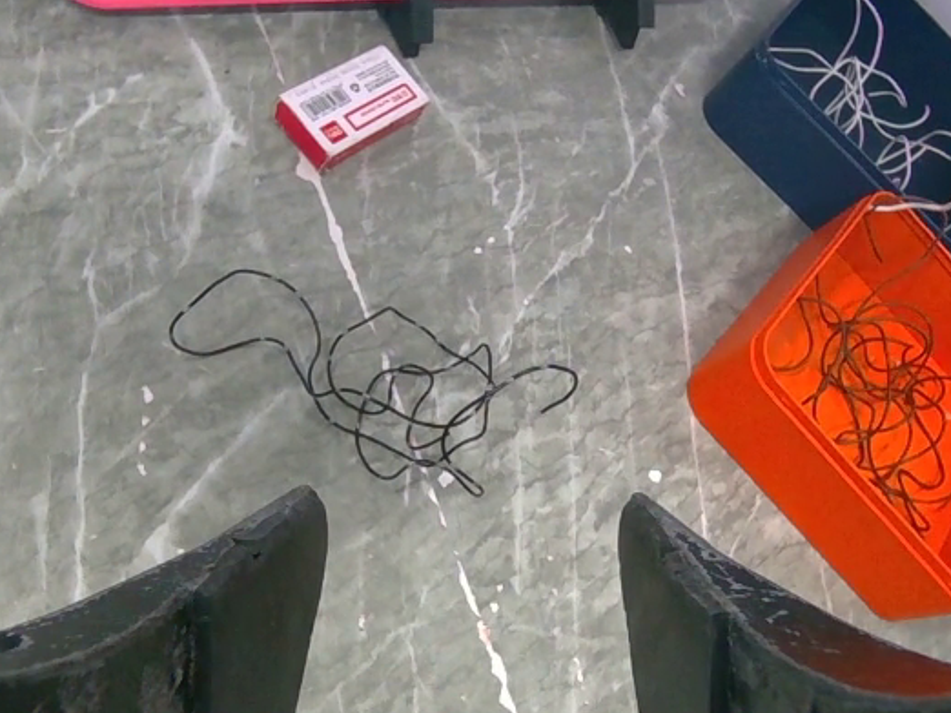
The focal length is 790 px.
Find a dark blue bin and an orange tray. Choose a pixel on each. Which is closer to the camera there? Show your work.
Dark blue bin: at (775, 126), depth ~ 48.1 cm
Orange tray: at (937, 569), depth ~ 38.3 cm
Comparison: 38.3 < 48.1
Answer: orange tray
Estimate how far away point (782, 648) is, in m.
0.075
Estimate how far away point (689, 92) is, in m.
0.511
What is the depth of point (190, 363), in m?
0.323
